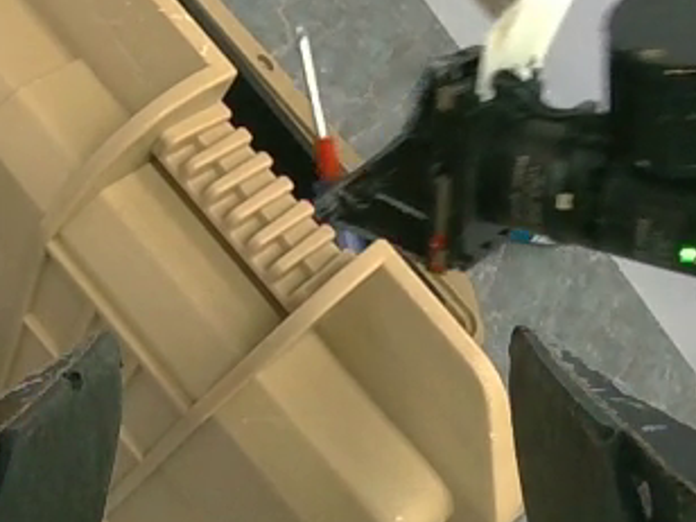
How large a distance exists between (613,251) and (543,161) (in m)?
0.050

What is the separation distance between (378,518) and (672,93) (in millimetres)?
201

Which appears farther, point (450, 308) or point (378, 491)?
point (450, 308)

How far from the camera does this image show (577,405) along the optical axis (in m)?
0.110

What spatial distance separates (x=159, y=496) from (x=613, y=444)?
18.5 cm

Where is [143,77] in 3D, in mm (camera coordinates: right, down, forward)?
(-48, -43, 205)

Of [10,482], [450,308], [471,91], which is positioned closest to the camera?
[10,482]

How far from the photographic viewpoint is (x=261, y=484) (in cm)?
20.7

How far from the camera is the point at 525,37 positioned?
0.386 meters

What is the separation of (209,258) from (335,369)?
3.9cm

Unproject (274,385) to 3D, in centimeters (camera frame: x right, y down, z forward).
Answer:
(-1.6, 2.8, 19.8)

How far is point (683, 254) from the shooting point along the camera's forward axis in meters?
0.367

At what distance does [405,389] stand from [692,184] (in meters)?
0.203

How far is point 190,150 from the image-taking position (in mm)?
205

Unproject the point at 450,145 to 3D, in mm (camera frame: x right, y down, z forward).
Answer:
(46, -52, 400)

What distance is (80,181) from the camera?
19.5 centimetres

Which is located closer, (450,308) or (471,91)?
(471,91)

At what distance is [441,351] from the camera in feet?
0.640

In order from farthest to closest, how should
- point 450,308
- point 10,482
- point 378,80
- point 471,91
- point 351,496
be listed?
point 378,80
point 450,308
point 471,91
point 351,496
point 10,482

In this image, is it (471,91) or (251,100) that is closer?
(471,91)

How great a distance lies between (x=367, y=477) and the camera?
0.651 feet

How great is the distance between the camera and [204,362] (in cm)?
20.1

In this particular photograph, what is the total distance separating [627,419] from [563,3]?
32.2 cm
